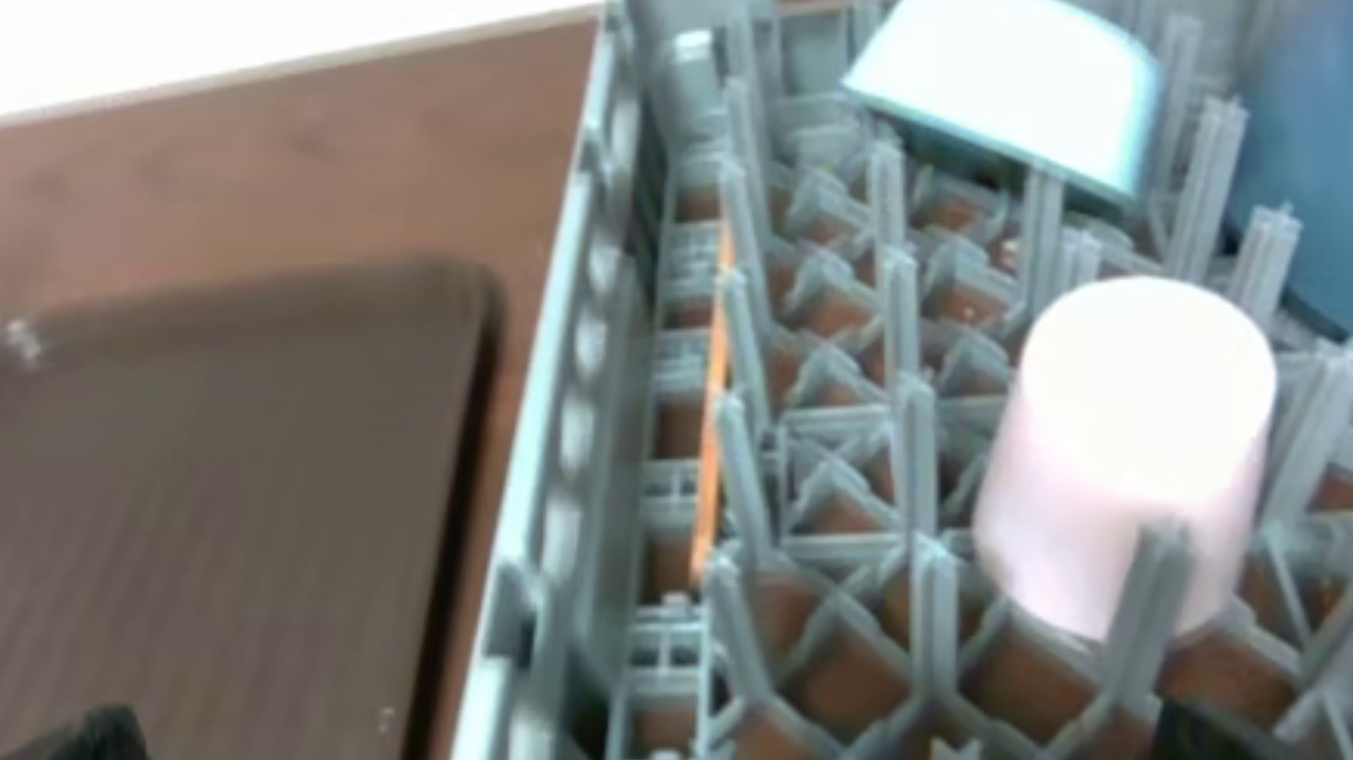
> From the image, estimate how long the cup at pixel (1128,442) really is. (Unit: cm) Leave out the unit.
10.2
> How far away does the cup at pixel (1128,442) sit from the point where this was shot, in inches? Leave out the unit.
9.3
